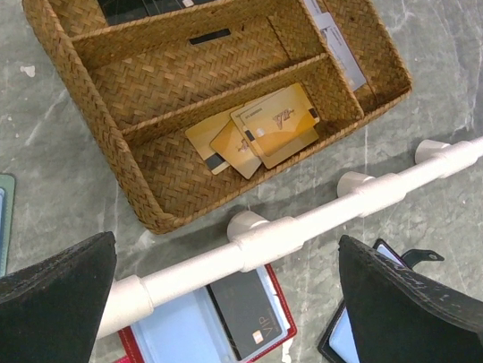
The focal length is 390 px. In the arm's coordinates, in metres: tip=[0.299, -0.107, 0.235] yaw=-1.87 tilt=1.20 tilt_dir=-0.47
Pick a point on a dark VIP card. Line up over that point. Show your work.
Dark VIP card: pixel (251, 324)
Going straight down, the gripper lands at: (142, 273)
Error right in the image ≈ 0.116 m
Error up in the image ≈ -0.039 m
Image right, in the arm's axes = (cos(yaw), sin(yaw)) = (cos(-1.87), sin(-1.87)) = (-0.295, -0.956)
Image up, in the arm's axes = (-sin(yaw), cos(yaw)) = (0.956, -0.295)
Move = error right * image right + error up * image up = 0.116 * (-0.295, -0.956) + (-0.039) * (0.956, -0.295) = (-0.072, -0.099) m
New position = tip + move = (0.299, -0.107) + (-0.072, -0.099) = (0.227, -0.206) m
Distance to move = sqrt((-0.072)^2 + (-0.099)^2) = 0.122 m
Lined up to begin with (within 0.02 m)? 0.122 >= 0.02, so no
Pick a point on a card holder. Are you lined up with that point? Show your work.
Card holder: pixel (180, 360)
Going straight down, the gripper lands at: (142, 273)
Error right in the image ≈ 0.047 m
Error up in the image ≈ -0.070 m
Image right, in the arm's axes = (cos(yaw), sin(yaw)) = (cos(-1.87), sin(-1.87)) = (-0.295, -0.956)
Image up, in the arm's axes = (-sin(yaw), cos(yaw)) = (0.956, -0.295)
Move = error right * image right + error up * image up = 0.047 * (-0.295, -0.956) + (-0.070) * (0.956, -0.295) = (-0.081, -0.024) m
New position = tip + move = (0.299, -0.107) + (-0.081, -0.024) = (0.218, -0.131) m
Distance to move = sqrt((-0.081)^2 + (-0.024)^2) = 0.084 m
Lined up (within 0.02 m)? 0.084 >= 0.02, so no
